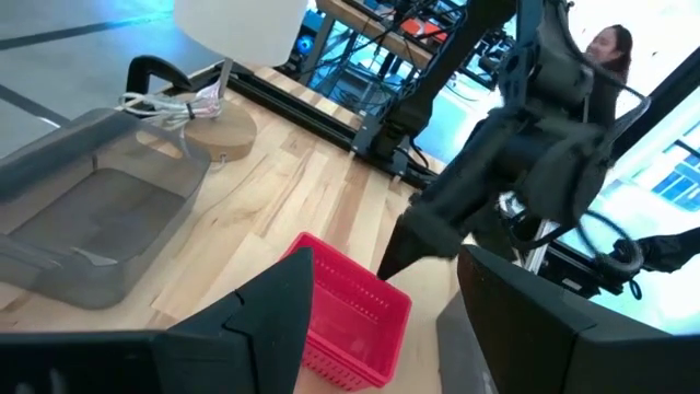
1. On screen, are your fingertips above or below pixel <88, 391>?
above
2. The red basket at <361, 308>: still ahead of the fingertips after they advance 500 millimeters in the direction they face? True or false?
false
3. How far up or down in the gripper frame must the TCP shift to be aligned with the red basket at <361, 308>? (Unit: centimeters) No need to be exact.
down 22 centimeters
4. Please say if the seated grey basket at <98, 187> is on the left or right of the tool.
left
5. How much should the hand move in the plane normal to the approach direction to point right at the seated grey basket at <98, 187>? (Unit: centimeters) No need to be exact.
left 31 centimeters, then down 7 centimeters
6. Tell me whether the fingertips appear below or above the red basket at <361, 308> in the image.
above
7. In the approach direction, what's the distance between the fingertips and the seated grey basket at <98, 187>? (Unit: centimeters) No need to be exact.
30 centimeters
